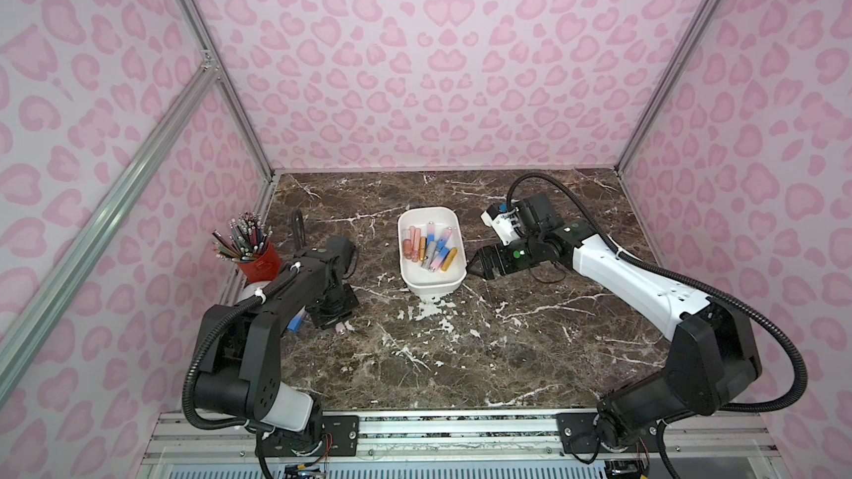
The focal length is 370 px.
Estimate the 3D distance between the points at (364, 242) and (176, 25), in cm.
68.4
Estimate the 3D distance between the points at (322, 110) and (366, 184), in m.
0.27
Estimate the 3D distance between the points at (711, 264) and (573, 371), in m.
0.44
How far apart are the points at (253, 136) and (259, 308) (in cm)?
79.7
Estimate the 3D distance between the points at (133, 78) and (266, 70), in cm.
33.0
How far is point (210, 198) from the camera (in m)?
0.98
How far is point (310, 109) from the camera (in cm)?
109.5
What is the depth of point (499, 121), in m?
1.14
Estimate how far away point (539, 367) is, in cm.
84.0
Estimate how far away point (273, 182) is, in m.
1.25
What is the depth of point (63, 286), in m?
0.54
